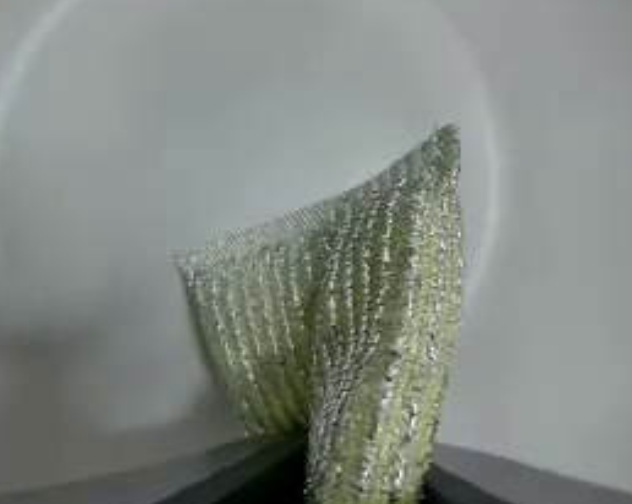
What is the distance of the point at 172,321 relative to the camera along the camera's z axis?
0.376 ft

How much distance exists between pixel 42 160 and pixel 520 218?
0.560ft

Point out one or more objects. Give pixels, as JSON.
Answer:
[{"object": "green-silver mesh scrubber", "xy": [341, 333]}]

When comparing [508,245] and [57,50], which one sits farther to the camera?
[508,245]

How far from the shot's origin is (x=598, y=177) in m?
0.13

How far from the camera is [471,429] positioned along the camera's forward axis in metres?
0.12

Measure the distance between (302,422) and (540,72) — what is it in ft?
0.51

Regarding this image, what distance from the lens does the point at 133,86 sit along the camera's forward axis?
11.1 cm

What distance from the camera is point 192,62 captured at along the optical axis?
4.63 inches

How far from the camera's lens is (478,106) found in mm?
135

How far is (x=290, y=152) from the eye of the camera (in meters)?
0.13

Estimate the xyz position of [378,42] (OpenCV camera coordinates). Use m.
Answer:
(0.024, -0.083, 0.134)

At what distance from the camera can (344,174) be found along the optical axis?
0.13 meters

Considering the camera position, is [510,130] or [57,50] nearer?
[57,50]

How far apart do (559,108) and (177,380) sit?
0.571ft

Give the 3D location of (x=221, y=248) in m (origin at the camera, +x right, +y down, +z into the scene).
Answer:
(-0.032, -0.001, 0.123)

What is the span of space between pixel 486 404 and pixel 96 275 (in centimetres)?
14.2
